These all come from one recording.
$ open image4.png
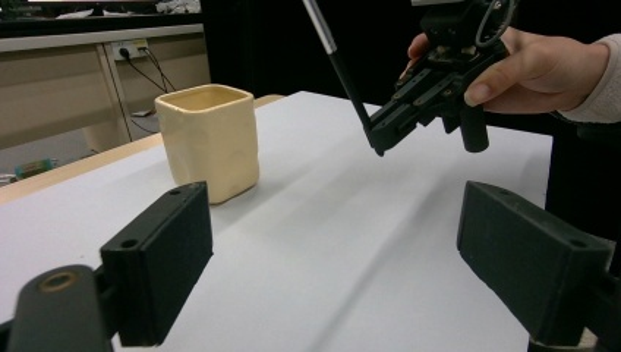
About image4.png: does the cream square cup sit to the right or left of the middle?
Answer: left
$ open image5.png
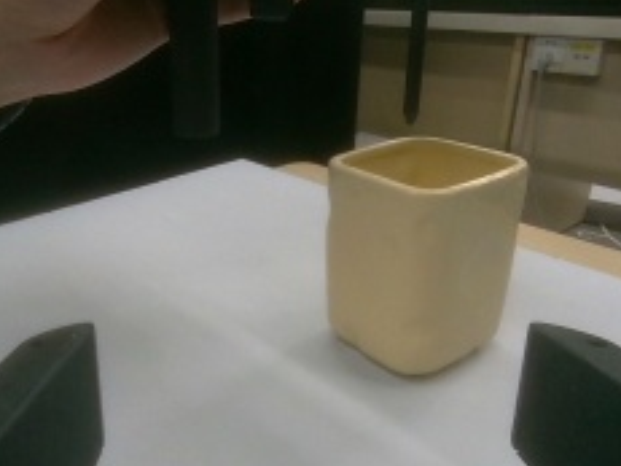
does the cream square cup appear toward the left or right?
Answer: right
